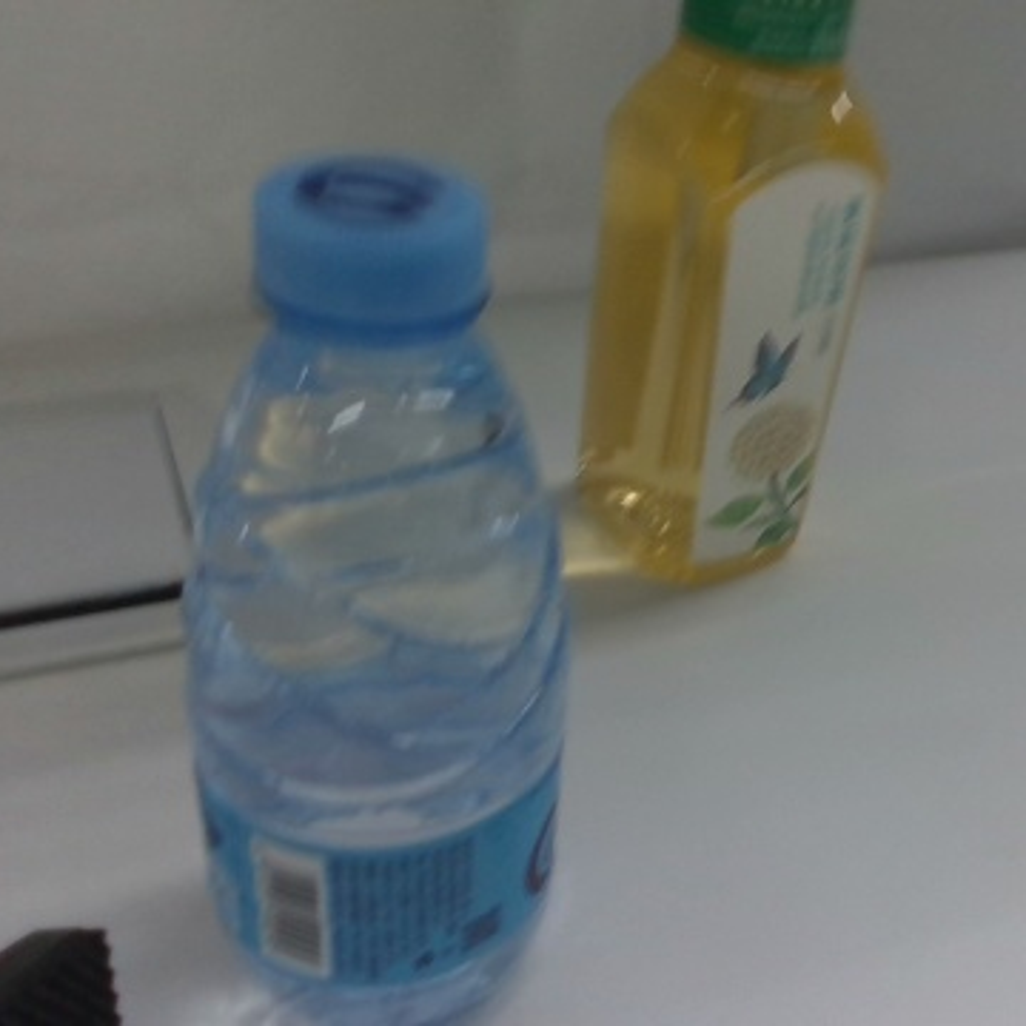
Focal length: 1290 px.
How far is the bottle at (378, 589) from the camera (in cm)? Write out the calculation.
Real span ≈ 6.3 cm
Opposite edges: (186, 589), (560, 589)
Span in the image = 560 - 186 = 374 px
Depth = focal length · real span / span in the image = 1290 · 6.3 / 374 = 21.7 cm
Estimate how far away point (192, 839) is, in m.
0.28
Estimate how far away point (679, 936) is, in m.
0.27
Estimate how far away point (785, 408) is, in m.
0.35
